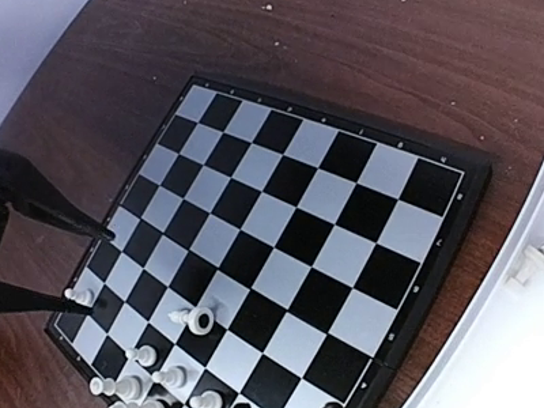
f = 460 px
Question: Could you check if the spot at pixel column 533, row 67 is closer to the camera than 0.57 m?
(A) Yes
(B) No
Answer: A

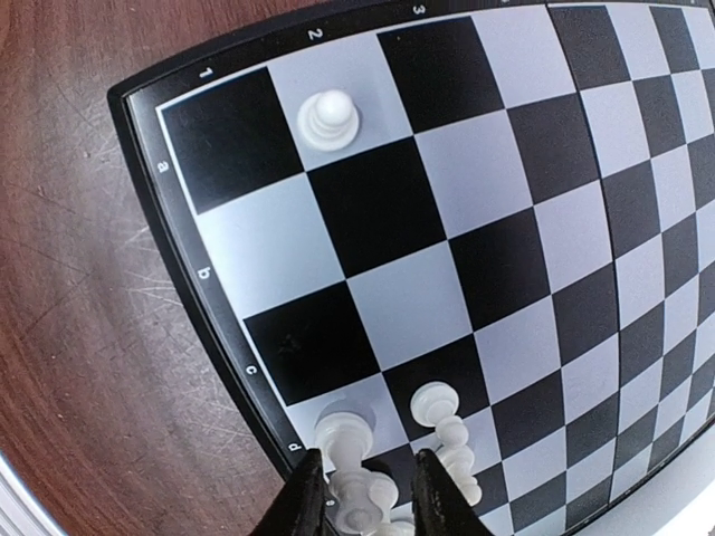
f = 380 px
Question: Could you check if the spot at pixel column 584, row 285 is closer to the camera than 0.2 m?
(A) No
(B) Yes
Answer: B

